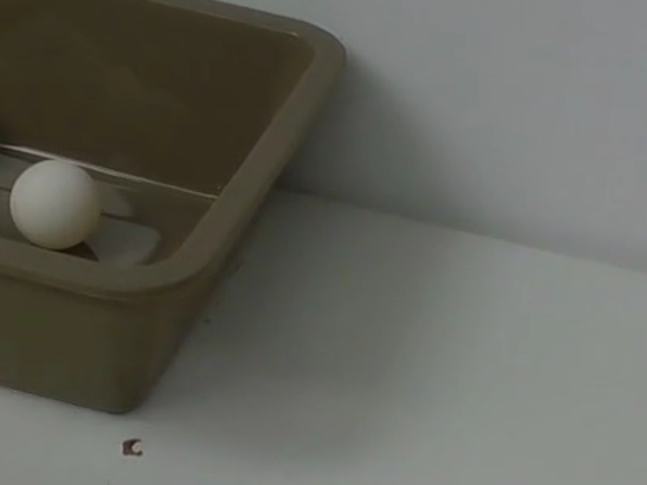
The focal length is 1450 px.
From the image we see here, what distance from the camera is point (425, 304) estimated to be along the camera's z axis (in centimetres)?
66.0

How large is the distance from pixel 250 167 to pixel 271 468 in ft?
0.388

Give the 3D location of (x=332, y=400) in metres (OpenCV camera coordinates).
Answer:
(0.004, 0.066, 0.600)

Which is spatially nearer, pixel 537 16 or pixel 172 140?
pixel 537 16

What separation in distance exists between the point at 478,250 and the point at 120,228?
17.1 centimetres

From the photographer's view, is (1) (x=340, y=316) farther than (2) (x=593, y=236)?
No

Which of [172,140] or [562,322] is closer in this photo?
[562,322]

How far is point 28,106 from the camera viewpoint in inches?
28.34

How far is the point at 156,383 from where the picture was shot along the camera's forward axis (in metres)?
0.597

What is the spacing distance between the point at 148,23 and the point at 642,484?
1.005ft

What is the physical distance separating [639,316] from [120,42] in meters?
0.273

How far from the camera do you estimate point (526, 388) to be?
24.30 inches

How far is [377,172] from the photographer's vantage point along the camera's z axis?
71.5 cm

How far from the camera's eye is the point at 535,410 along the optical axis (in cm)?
60.5

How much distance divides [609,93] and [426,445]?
18.9 cm

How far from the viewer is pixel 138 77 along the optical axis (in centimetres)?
69.5

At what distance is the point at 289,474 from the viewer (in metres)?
0.560

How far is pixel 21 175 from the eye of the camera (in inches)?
28.12

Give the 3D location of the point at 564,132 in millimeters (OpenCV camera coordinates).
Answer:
(111, -51, 676)

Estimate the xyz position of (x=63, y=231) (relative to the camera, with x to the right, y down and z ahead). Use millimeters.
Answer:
(-115, -5, 646)

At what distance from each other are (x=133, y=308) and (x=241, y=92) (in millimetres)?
189
